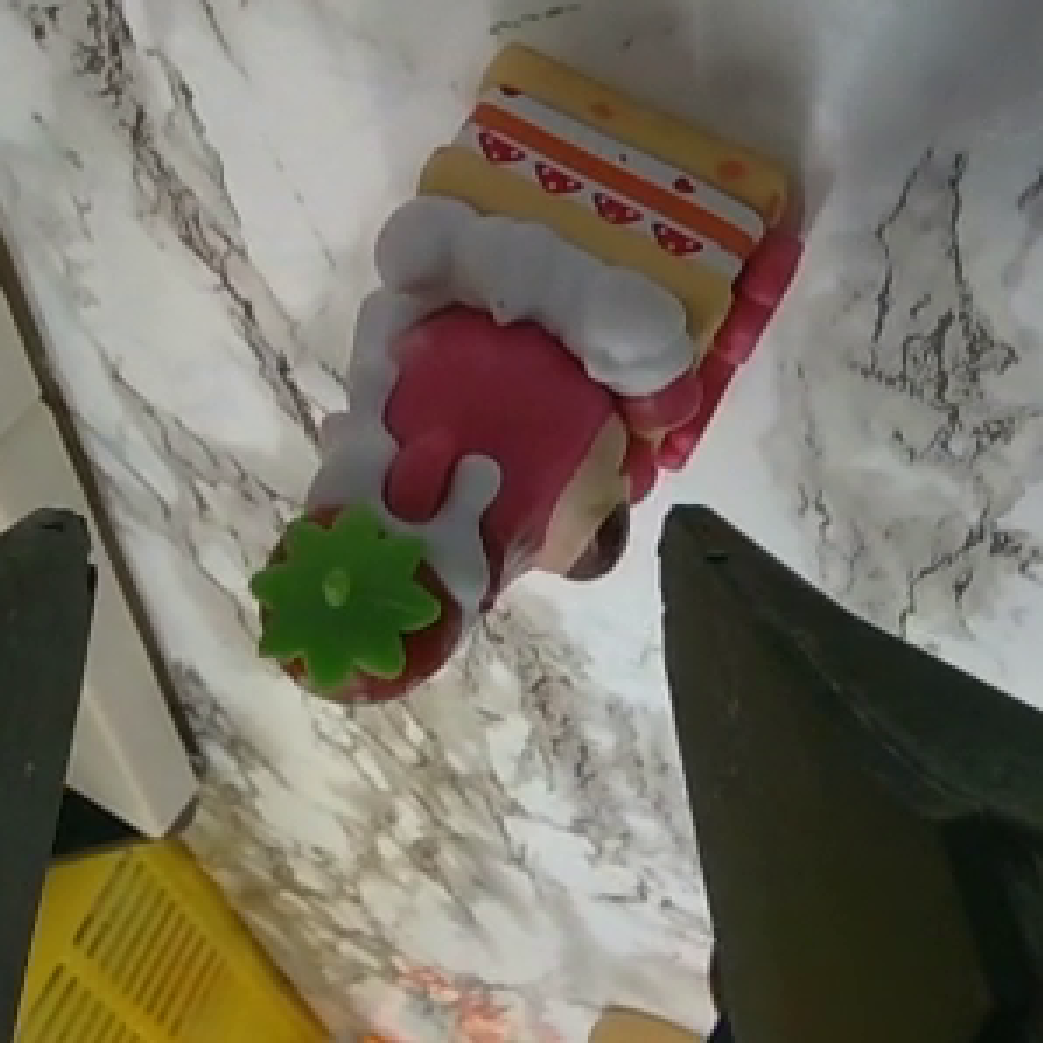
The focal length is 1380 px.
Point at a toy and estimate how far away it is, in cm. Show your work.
Pixel: (586, 264)
Edges: (331, 694), (668, 116)
Apparent size = sqrt((668 - 331)**2 + (694 - 116)**2) = 669 px
Real size ~ 7.3 cm
Distance = focal length * real size / apparent size = 1380 * 7.3 / 669 = 15.1 cm
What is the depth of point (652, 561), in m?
0.23
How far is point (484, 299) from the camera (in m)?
0.15
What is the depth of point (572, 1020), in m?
0.50
